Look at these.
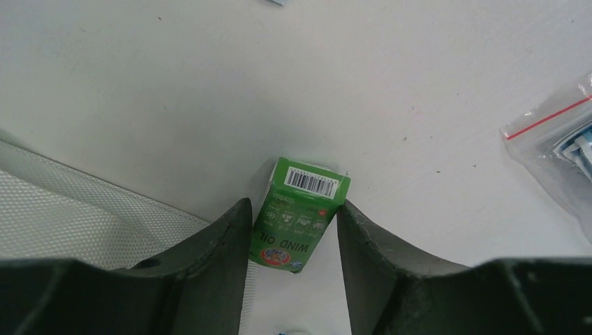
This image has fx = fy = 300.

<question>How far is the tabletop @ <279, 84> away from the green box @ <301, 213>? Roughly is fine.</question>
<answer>2 inches</answer>
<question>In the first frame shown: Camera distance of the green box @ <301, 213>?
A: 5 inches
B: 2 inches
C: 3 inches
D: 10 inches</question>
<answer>A</answer>
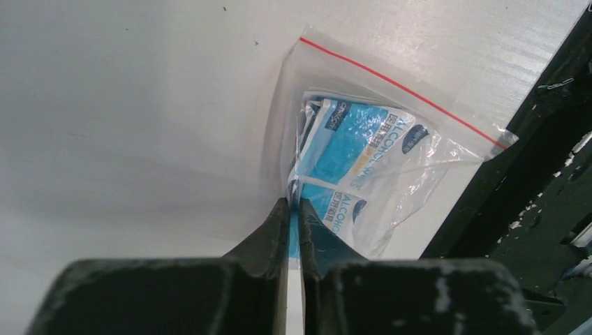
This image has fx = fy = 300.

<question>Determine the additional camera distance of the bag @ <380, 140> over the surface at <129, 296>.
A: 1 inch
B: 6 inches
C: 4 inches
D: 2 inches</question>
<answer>C</answer>
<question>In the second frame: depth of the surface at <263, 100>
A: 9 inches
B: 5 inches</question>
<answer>B</answer>
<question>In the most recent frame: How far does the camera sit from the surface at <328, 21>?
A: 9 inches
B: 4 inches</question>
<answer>B</answer>
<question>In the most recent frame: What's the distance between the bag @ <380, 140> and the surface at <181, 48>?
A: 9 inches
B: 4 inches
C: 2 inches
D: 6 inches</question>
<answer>B</answer>
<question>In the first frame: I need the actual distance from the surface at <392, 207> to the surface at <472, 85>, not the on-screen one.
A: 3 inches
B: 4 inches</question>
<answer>A</answer>
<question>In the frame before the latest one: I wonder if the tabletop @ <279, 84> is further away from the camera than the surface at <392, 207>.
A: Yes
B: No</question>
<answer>B</answer>
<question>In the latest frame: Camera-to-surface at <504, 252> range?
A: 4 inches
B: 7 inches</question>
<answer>B</answer>
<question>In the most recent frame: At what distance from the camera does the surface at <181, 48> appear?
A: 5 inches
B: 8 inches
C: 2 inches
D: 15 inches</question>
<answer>A</answer>
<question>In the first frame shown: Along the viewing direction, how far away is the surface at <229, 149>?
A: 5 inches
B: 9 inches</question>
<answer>A</answer>
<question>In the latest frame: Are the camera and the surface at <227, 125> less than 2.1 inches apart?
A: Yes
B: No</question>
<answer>B</answer>
